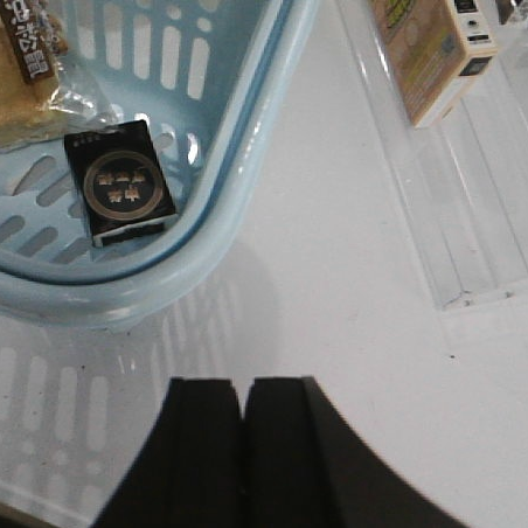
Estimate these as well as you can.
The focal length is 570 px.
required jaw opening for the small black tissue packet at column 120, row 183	5.4 centimetres
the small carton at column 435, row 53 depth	40.2 centimetres
